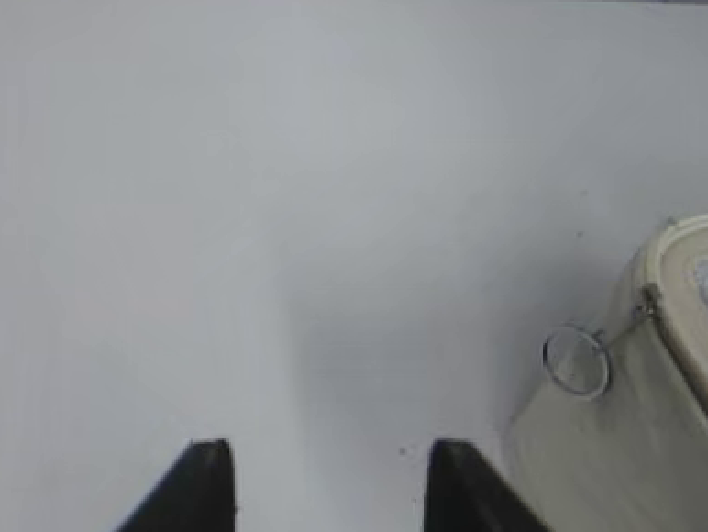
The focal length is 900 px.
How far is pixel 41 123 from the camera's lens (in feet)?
1.689

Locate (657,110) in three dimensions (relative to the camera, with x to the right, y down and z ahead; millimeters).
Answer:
(209, -107, 635)

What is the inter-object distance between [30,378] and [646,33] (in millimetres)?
521

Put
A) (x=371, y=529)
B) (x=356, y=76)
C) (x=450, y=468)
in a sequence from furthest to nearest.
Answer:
(x=356, y=76)
(x=371, y=529)
(x=450, y=468)

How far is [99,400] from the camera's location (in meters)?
0.407

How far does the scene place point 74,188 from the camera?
488mm

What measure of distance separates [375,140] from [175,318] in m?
0.186

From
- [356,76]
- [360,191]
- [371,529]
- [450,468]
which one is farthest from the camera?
[356,76]

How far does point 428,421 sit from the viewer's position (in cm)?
43.6

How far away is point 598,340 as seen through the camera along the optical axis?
0.344m

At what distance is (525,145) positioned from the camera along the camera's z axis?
22.98 inches

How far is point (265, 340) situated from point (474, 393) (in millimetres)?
107

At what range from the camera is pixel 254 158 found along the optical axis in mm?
529

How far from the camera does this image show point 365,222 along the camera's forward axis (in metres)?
0.513

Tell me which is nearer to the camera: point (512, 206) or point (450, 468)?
point (450, 468)

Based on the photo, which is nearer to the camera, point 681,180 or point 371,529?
point 371,529

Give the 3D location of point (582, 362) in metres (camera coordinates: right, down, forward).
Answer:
(0.087, 0.037, 0.351)

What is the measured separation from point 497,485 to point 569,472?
285 mm

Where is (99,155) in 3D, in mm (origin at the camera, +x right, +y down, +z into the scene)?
(-145, -63, 507)

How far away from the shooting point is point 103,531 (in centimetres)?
37.0

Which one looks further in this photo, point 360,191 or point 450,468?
point 360,191

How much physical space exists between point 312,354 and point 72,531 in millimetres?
140

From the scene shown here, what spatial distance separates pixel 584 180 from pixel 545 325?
12.5 cm
